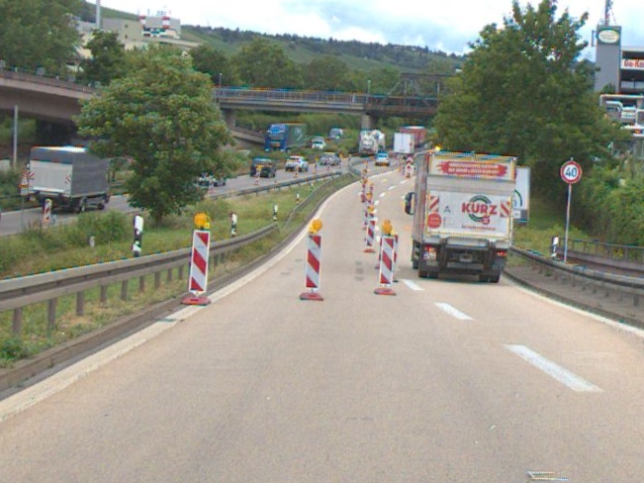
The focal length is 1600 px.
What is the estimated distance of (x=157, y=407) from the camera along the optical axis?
13374 millimetres

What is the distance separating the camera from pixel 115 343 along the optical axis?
19582 millimetres

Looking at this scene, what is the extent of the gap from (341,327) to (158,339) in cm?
381

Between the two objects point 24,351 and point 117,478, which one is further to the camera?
point 24,351

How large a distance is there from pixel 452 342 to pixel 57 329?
16.7 feet

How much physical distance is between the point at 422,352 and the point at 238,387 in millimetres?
4530

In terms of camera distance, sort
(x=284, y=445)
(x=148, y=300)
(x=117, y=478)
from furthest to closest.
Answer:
(x=148, y=300)
(x=284, y=445)
(x=117, y=478)

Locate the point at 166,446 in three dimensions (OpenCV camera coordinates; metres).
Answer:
(-1.05, 1.34, 11.10)

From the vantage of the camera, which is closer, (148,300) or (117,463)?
(117,463)

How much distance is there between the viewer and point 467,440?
1173 centimetres

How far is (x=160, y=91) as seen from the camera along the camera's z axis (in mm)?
69720

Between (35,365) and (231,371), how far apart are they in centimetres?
207

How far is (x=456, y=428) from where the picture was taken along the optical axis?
12444 mm

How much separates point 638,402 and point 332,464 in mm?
4996

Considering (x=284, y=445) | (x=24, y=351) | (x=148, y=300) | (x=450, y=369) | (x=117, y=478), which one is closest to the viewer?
(x=117, y=478)

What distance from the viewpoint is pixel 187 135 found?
2862 inches

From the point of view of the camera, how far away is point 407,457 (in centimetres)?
1083

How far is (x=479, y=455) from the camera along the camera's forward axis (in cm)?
1091

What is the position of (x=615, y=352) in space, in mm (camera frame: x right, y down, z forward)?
(3772, 1372, 20305)

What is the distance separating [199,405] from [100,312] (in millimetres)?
9251

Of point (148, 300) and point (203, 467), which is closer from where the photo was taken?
point (203, 467)

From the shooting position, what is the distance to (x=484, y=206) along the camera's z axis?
4459 cm

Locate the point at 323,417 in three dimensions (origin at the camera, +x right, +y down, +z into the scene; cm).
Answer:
(2, 135, 1301)
